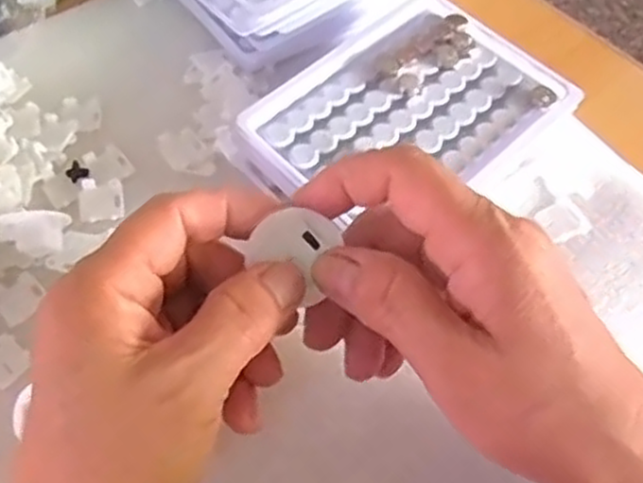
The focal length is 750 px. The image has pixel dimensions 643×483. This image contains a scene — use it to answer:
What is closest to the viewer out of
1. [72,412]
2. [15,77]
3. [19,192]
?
[72,412]

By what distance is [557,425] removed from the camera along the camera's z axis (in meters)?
0.22

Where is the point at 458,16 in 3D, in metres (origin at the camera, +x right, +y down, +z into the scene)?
(0.066, -0.110, 0.370)

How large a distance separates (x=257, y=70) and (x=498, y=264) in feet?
0.71

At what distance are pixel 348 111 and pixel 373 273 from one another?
0.13 m

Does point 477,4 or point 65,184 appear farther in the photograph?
point 477,4

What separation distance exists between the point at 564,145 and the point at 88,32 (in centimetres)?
26.0

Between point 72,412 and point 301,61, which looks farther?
point 301,61

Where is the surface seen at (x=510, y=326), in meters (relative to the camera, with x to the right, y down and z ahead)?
(0.053, 0.024, 0.216)

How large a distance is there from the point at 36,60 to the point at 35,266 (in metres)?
0.13

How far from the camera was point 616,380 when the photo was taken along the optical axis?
0.22m

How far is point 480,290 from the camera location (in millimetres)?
220

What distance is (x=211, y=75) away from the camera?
1.261ft

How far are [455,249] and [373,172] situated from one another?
0.113 feet

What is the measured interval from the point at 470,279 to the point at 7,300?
0.665 feet

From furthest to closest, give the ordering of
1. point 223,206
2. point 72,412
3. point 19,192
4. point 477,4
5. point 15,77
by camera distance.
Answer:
point 477,4
point 15,77
point 19,192
point 223,206
point 72,412

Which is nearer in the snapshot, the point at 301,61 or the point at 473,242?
the point at 473,242

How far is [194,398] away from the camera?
21.1 cm

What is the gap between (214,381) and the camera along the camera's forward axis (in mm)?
214

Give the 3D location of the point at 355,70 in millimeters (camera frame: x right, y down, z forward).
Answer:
(16, -80, 354)

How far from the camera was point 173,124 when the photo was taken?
373 mm

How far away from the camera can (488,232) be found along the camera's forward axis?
22.0 centimetres

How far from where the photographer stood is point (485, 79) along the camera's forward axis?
1.169 ft
